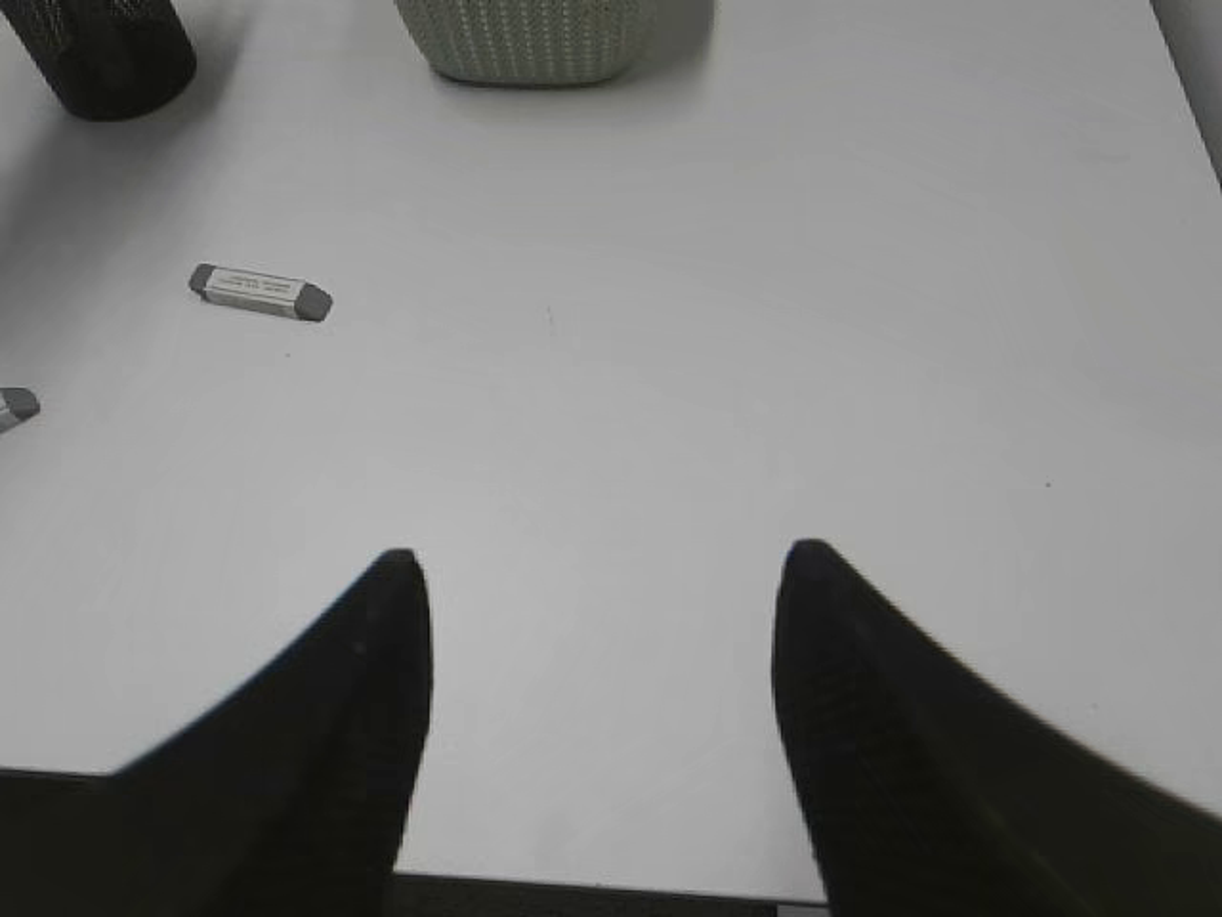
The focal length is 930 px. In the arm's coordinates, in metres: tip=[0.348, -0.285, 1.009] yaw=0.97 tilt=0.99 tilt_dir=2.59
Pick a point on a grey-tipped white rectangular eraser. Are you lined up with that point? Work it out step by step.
Grey-tipped white rectangular eraser: at (287, 297)
Spot straight below the gripper: (649, 867)
Error right in the image: about -0.158 m
Error up in the image: about 0.245 m
Image right, in the arm's axes = (cos(yaw), sin(yaw)) = (cos(0.97), sin(0.97)) = (0.565, 0.825)
Image up, in the arm's axes = (-sin(yaw), cos(yaw)) = (-0.825, 0.565)
Move = error right * image right + error up * image up = -0.158 * (0.565, 0.825) + 0.245 * (-0.825, 0.565) = (-0.291, 0.008) m
New position = tip + move = (0.348, -0.285) + (-0.291, 0.008) = (0.057, -0.277) m
Length of the move = sqrt((-0.291)^2 + 0.008^2) = 0.291 m
Lined up (within 0.02 m)? 0.291 >= 0.02, so no
